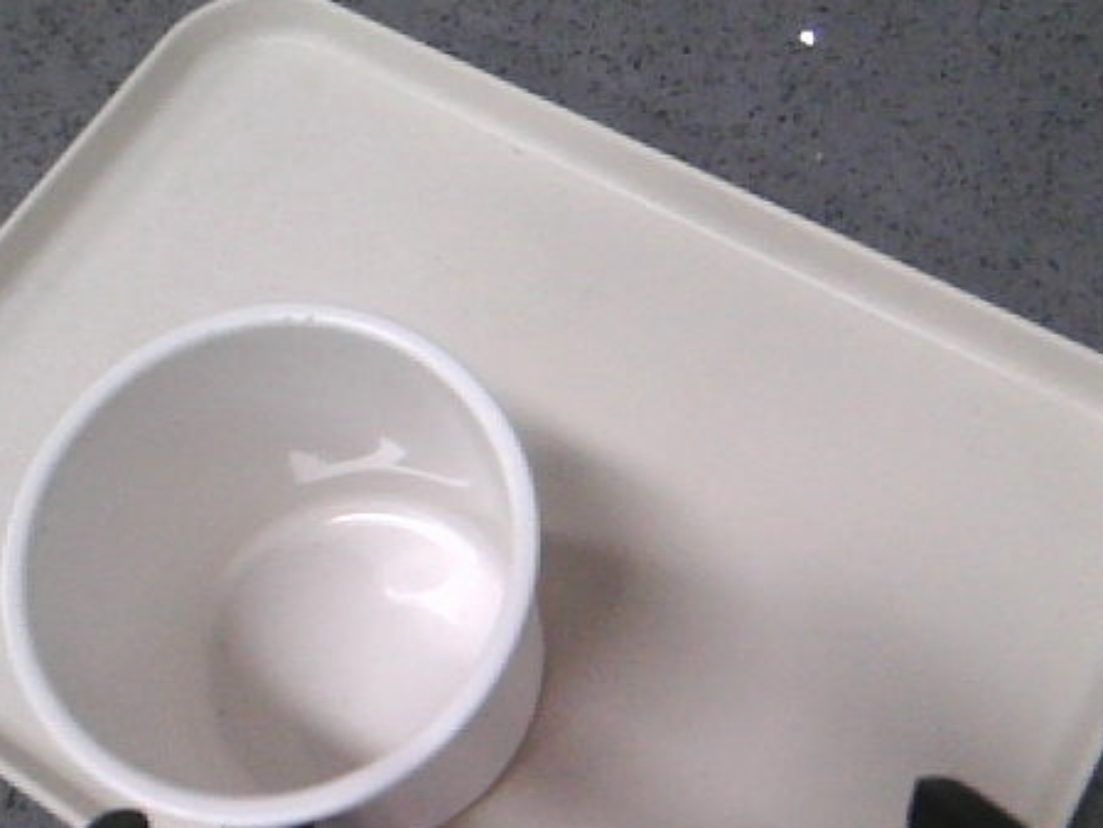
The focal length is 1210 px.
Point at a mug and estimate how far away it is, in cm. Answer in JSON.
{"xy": [273, 536], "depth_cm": 29.9}
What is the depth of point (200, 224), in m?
0.34
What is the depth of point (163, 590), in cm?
27.0
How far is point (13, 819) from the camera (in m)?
0.29
